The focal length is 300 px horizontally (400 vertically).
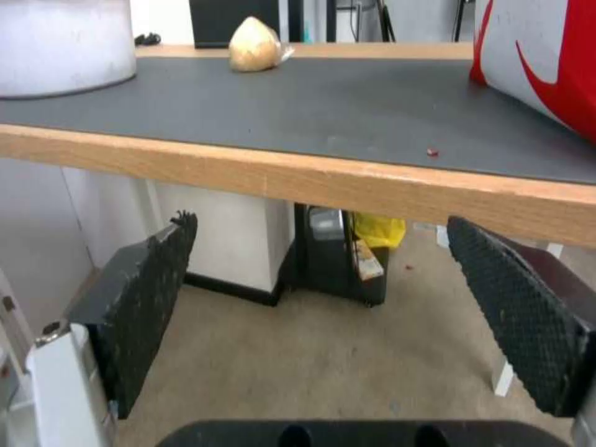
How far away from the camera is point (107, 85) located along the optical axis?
44.2 centimetres

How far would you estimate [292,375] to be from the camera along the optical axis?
102.7cm

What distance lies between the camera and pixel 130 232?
124.8 centimetres

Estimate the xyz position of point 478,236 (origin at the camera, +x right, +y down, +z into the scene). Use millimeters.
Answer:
(62, 3, 104)

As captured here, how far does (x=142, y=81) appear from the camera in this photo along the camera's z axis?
0.502 m

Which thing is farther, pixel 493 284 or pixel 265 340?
pixel 265 340

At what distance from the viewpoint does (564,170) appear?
0.205 meters

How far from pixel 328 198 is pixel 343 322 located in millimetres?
997

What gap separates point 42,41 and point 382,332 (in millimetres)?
1098

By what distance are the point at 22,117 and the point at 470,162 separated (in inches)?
19.49

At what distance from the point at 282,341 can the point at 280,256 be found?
28.1 cm

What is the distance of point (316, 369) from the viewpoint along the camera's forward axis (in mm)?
1037

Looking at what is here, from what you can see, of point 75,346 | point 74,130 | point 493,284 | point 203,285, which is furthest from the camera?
point 203,285

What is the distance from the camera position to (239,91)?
421 millimetres

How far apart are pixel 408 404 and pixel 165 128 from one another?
930mm

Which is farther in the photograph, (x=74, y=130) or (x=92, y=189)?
(x=92, y=189)

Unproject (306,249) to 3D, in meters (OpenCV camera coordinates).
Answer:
(0.032, 0.082, 1.303)

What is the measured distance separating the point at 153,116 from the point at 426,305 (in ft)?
3.794

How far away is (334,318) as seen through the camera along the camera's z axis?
3.912 feet

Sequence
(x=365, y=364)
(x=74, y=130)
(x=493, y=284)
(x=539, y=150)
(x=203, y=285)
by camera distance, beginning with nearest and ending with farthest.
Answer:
(x=493, y=284)
(x=539, y=150)
(x=74, y=130)
(x=365, y=364)
(x=203, y=285)

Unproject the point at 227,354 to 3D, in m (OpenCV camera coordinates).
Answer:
(-0.260, 0.358, 1.098)

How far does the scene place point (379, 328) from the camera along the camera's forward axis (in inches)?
45.24

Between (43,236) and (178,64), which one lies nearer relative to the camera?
(178,64)
